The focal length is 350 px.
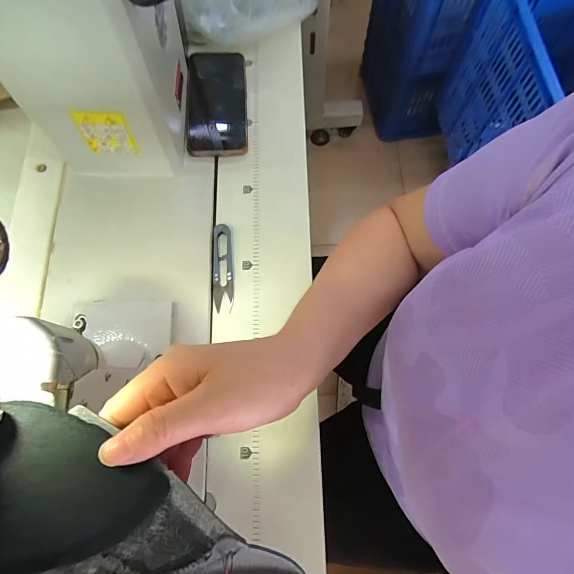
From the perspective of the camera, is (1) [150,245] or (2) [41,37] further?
(1) [150,245]

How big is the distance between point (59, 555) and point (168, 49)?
513 millimetres

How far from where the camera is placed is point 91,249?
39.6 cm

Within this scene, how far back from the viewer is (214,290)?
40.0 centimetres

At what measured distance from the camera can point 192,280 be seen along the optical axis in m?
0.40

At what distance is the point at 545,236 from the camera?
189mm

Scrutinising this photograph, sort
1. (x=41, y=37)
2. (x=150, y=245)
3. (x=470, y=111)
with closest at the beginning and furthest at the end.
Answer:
(x=41, y=37) < (x=150, y=245) < (x=470, y=111)

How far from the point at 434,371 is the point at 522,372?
59 mm

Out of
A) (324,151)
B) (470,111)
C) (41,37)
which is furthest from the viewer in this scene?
(324,151)

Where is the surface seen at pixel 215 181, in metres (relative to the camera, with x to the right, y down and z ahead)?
(-0.089, -0.131, 0.438)

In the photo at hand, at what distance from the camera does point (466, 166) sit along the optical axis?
0.919ft

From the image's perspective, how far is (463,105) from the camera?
103.7cm

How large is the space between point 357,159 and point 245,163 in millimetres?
978

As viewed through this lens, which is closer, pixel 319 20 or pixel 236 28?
pixel 236 28

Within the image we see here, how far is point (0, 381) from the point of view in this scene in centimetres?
19.3

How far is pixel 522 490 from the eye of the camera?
177mm

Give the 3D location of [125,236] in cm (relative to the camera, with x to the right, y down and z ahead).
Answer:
(-18.8, -5.9, 40.7)

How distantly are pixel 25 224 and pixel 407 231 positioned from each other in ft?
1.39

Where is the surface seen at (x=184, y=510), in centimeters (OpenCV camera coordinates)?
(-4.9, 10.8, 17.0)

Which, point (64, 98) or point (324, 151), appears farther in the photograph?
point (324, 151)

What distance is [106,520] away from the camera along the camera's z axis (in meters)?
0.17

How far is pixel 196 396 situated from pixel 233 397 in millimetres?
19

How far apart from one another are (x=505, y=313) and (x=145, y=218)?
37.5 centimetres
